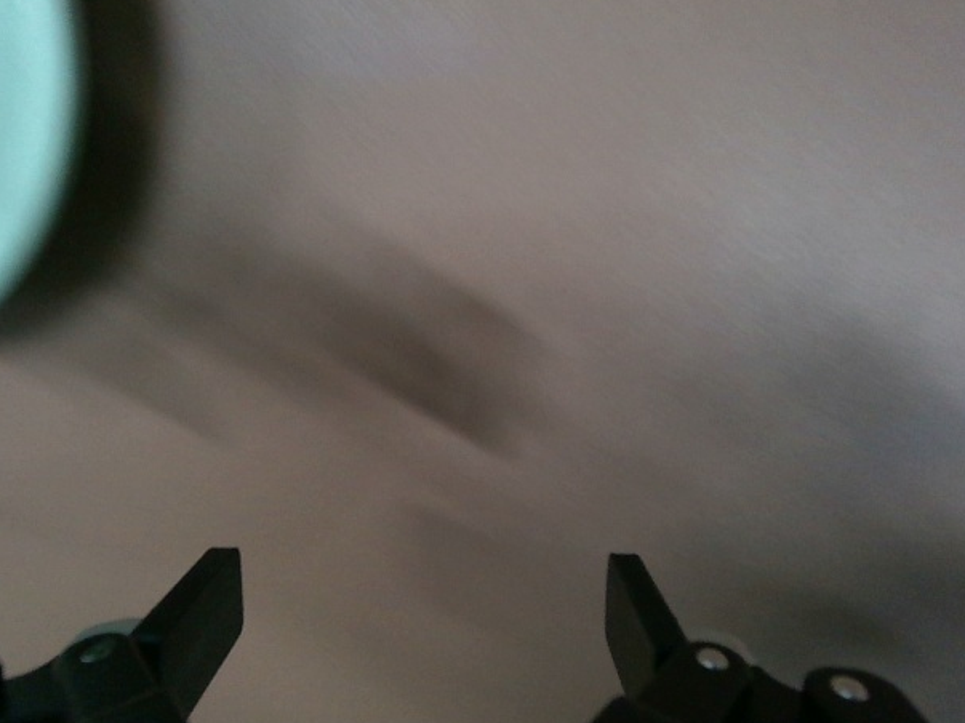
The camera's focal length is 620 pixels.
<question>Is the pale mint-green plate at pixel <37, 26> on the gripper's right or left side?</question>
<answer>left</answer>
